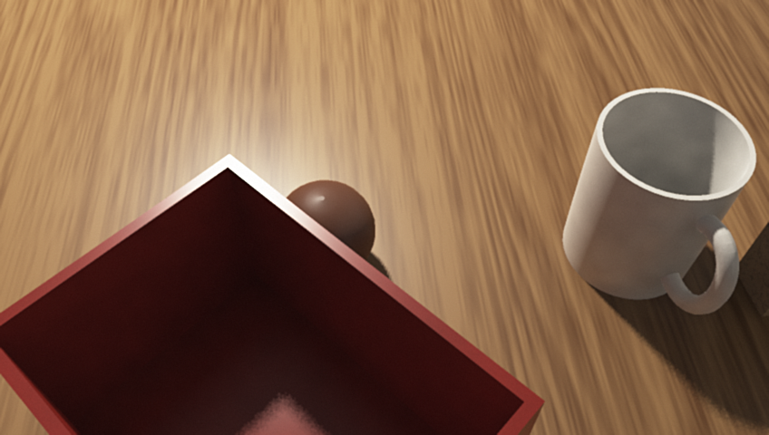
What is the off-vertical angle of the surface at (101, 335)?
0 deg.
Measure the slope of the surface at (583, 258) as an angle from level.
88 deg.
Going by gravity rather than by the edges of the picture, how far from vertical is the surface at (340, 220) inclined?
56 deg.
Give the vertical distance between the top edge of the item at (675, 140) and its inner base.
0.09 m.
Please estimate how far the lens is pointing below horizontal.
52 deg.
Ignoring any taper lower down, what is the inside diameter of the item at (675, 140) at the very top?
0.07 m.
